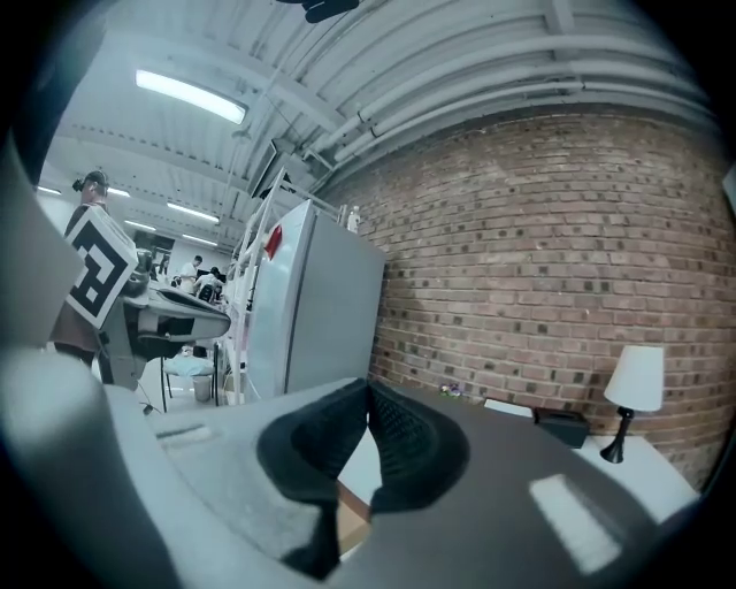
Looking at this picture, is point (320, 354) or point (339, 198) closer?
point (320, 354)

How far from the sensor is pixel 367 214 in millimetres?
1348

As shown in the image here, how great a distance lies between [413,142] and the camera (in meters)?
1.157

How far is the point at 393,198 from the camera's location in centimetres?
118.4

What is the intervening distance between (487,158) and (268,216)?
4.562 ft

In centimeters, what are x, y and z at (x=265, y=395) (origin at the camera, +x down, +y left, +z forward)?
(43.0, 42.9, 60.9)

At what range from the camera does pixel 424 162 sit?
104.5cm

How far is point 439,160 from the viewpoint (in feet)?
3.160

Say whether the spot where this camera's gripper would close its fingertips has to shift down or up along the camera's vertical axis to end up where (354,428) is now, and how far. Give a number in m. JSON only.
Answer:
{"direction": "down", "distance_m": 0.031}

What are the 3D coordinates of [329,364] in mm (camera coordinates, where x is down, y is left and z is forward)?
(326, 174, 753)

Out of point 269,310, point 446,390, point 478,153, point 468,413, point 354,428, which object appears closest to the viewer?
point 468,413

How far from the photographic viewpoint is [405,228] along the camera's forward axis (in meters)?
1.067

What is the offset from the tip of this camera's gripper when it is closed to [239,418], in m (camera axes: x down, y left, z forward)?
(-0.001, 0.045, -0.054)

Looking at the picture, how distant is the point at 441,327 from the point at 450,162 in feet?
3.351

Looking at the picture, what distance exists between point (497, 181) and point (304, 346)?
1.234 metres

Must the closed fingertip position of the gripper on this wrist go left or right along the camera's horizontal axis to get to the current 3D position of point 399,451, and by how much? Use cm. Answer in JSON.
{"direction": "right", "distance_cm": 2.4}

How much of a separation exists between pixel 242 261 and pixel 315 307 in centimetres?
136.1

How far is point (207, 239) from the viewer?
4.546 meters

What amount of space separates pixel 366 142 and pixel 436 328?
5.022 feet

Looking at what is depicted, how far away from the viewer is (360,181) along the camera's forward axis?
1523mm

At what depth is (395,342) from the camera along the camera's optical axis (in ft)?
3.164

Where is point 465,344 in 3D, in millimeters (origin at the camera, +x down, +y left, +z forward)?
(236, -441, 716)

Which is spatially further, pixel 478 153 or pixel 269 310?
pixel 478 153

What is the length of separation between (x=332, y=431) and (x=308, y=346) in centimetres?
65.1

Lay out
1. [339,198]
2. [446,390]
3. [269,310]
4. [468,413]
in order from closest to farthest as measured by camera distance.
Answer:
[468,413] → [446,390] → [269,310] → [339,198]

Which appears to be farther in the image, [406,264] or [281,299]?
[406,264]

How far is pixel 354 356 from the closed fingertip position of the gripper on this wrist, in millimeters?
822
